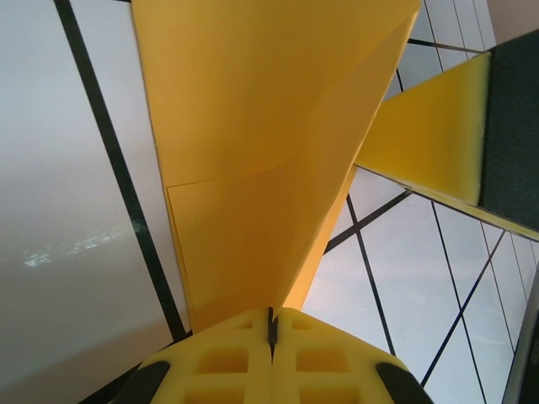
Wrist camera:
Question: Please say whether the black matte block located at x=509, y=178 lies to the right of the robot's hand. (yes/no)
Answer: Yes.

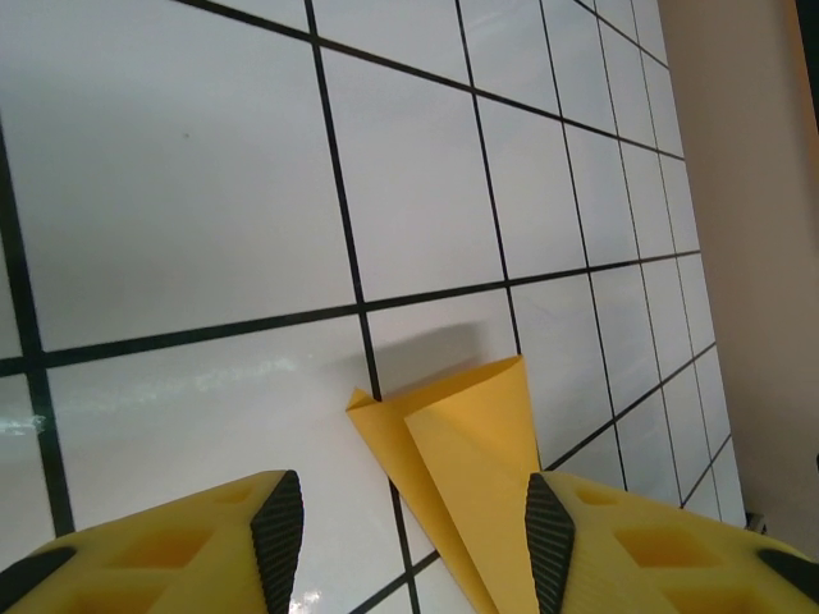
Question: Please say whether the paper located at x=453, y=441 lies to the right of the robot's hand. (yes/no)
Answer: Yes.

